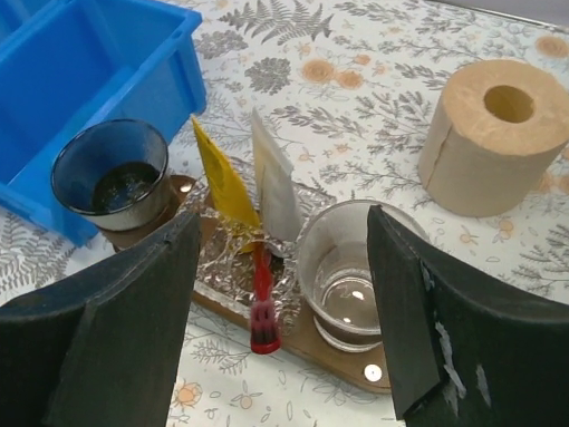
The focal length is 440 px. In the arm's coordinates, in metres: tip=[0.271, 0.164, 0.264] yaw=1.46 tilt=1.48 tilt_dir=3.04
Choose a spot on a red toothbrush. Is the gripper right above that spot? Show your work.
Red toothbrush: pixel (266, 340)
Spot straight below the gripper: (305, 358)
Error right in the picture ≈ -0.013 m
Error up in the picture ≈ -0.022 m, ignoring height (the point only appears above the landing spot because of the viewpoint)
Picture right, in the arm's axes = (cos(yaw), sin(yaw)) = (cos(1.46), sin(1.46)) = (0.111, 0.994)
Picture up, in the arm's axes = (-sin(yaw), cos(yaw)) = (-0.994, 0.111)
Move = error right · picture right + error up · picture up = -0.013 · (0.111, 0.994) + (-0.022) · (-0.994, 0.111) = (0.020, -0.015) m
Target = tip + move = (0.271, 0.164) + (0.020, -0.015) = (0.291, 0.149) m
Length of the move = √(0.020² + (-0.015)²) = 0.025 m
Lined up (within 0.02 m)? 0.025 ≥ 0.02, so no
